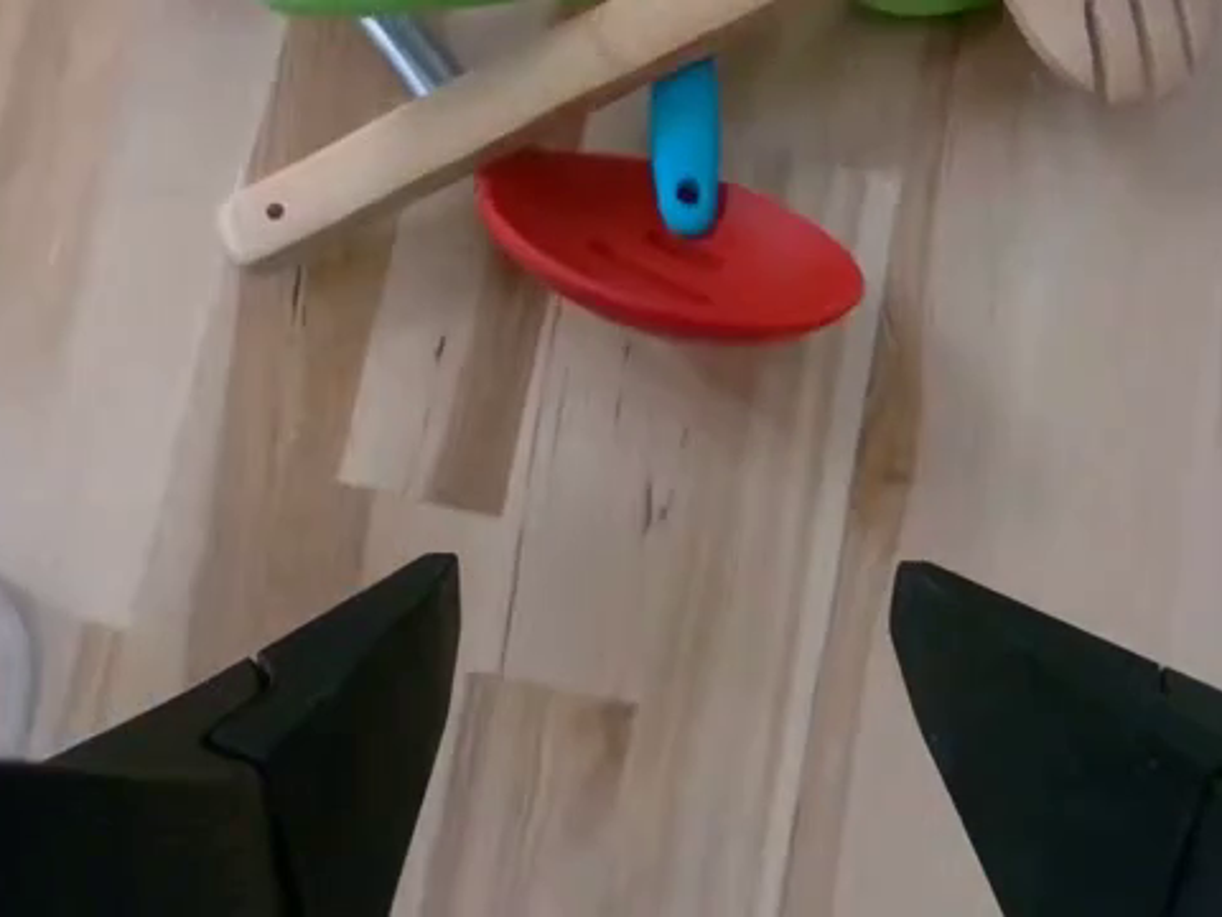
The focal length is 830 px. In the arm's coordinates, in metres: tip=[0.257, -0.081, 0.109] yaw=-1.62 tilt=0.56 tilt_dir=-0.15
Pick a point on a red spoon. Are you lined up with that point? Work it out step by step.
Red spoon: pixel (670, 243)
Going straight down, the gripper lands at: (616, 626)
Offset right in the picture ≈ 0.012 m
Offset up in the picture ≈ 0.096 m
Picture right, in the arm's axes = (cos(yaw), sin(yaw)) = (cos(-1.62), sin(-1.62)) = (-0.049, -0.999)
Picture up, in the arm's axes = (-sin(yaw), cos(yaw)) = (0.999, -0.049)
Move = offset right × picture right + offset up × picture up = 0.012 × (-0.049, -0.999) + 0.096 × (0.999, -0.049) = (0.095, -0.017) m
New position = tip + move = (0.257, -0.081) + (0.095, -0.017) = (0.352, -0.098) m
Distance to move = √(0.095² + (-0.017)²) = 0.097 m
Lined up (within 0.02 m)? 0.097 ≥ 0.02, so no
